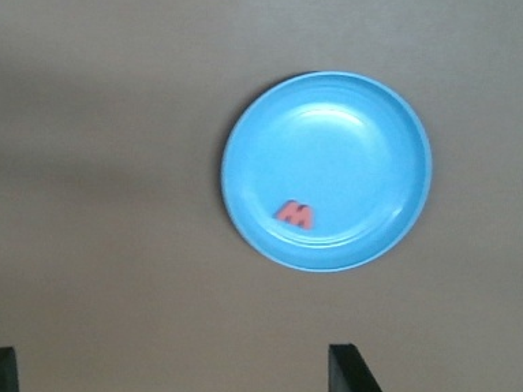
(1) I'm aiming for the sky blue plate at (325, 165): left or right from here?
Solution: right
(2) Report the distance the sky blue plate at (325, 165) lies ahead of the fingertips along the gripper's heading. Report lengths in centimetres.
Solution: ~35.8 cm
